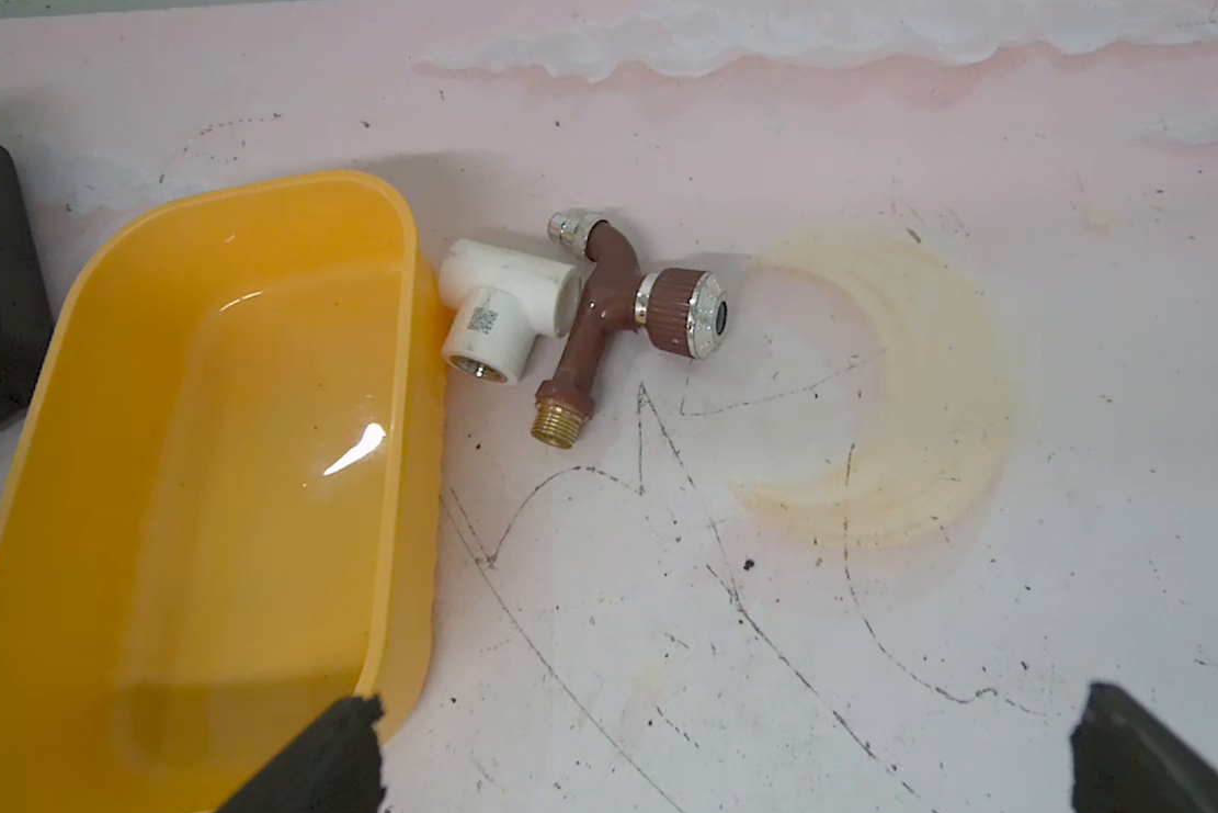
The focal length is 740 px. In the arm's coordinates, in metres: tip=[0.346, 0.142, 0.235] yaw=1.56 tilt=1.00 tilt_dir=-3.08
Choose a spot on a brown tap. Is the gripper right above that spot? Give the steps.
Brown tap: pixel (673, 303)
Spot straight below the gripper: (778, 757)
Offset right in the picture ≈ -0.040 m
Offset up in the picture ≈ 0.164 m
Picture right, in the arm's axes = (cos(yaw), sin(yaw)) = (cos(1.56), sin(1.56)) = (0.011, 1.000)
Picture up, in the arm's axes = (-sin(yaw), cos(yaw)) = (-1.000, 0.011)
Move = offset right * picture right + offset up * picture up = -0.040 * (0.011, 1.000) + 0.164 * (-1.000, 0.011) = (-0.164, -0.038) m
New position = tip + move = (0.346, 0.142) + (-0.164, -0.038) = (0.182, 0.104) m
Distance to move = sqrt((-0.164)^2 + (-0.038)^2) = 0.168 m
Lined up (within 0.02 m)? 0.168 >= 0.02, so no
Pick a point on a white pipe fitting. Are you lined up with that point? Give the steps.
White pipe fitting: pixel (512, 293)
Spot straight below the gripper: (778, 757)
Offset right in the picture ≈ -0.117 m
Offset up in the picture ≈ 0.175 m
Picture right, in the arm's axes = (cos(yaw), sin(yaw)) = (cos(1.56), sin(1.56)) = (0.011, 1.000)
Picture up, in the arm's axes = (-sin(yaw), cos(yaw)) = (-1.000, 0.011)
Move = offset right * picture right + offset up * picture up = -0.117 * (0.011, 1.000) + 0.175 * (-1.000, 0.011) = (-0.176, -0.115) m
New position = tip + move = (0.346, 0.142) + (-0.176, -0.115) = (0.170, 0.027) m
Distance to move = sqrt((-0.176)^2 + (-0.115)^2) = 0.210 m
Lined up (within 0.02 m)? 0.210 >= 0.02, so no
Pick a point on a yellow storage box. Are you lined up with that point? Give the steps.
Yellow storage box: pixel (205, 586)
Spot straight below the gripper: (778, 757)
Offset right in the picture ≈ -0.257 m
Offset up in the picture ≈ 0.060 m
Picture right, in the arm's axes = (cos(yaw), sin(yaw)) = (cos(1.56), sin(1.56)) = (0.011, 1.000)
Picture up, in the arm's axes = (-sin(yaw), cos(yaw)) = (-1.000, 0.011)
Move = offset right * picture right + offset up * picture up = -0.257 * (0.011, 1.000) + 0.060 * (-1.000, 0.011) = (-0.063, -0.256) m
New position = tip + move = (0.346, 0.142) + (-0.063, -0.256) = (0.283, -0.114) m
Distance to move = sqrt((-0.063)^2 + (-0.256)^2) = 0.264 m
Lined up (within 0.02 m)? 0.264 >= 0.02, so no
